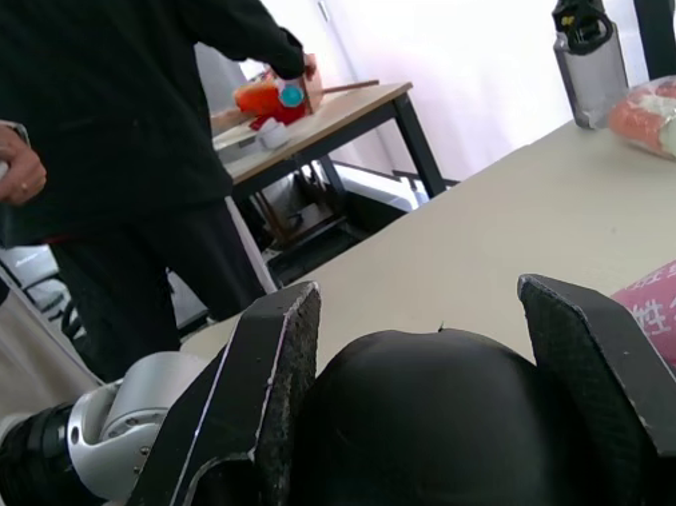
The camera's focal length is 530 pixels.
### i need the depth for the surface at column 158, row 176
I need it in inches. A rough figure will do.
37 in

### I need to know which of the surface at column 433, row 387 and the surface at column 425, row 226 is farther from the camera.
The surface at column 425, row 226

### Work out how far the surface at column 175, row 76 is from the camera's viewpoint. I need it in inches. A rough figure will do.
37 in

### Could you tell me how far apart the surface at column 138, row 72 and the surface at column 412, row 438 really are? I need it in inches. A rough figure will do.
39 in

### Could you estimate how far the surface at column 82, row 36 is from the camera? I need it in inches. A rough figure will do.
35 in

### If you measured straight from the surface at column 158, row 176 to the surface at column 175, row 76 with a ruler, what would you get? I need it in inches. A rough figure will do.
7 in

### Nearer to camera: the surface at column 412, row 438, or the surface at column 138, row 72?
The surface at column 412, row 438

